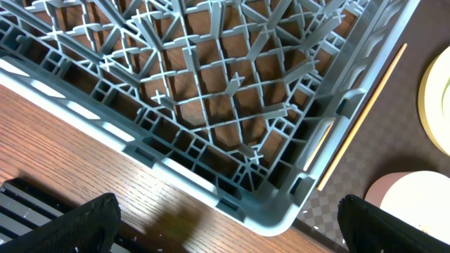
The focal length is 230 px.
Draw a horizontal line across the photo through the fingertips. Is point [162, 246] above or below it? below
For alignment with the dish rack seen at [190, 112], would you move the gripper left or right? left
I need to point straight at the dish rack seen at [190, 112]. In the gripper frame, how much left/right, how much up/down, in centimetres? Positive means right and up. (-4.7, -4.0)
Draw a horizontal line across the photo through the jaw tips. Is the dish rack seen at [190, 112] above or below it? above
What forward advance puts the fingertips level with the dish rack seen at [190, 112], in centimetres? 20.3
